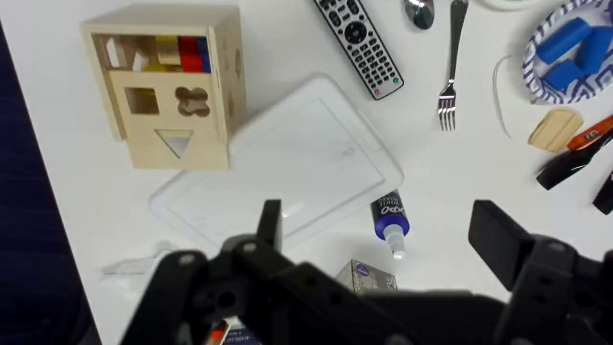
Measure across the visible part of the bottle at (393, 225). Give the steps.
Actual size ≈ 5.0 cm
Opposite edges: (375, 232), (408, 221)
Size in the image = √((408 − 375)² + (232 − 221)²) = 35 px
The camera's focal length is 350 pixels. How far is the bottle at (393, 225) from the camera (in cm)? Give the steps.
Distance = focal length × actual size / size in the image = 350 × 5.0 / 35 = 50.0 cm
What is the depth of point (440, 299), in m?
0.094
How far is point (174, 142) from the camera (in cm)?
46.2
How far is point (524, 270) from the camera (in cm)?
9.6
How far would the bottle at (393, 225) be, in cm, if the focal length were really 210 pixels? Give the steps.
Distance = focal length × actual size / size in the image = 210 × 5.0 / 35 = 30.0 cm
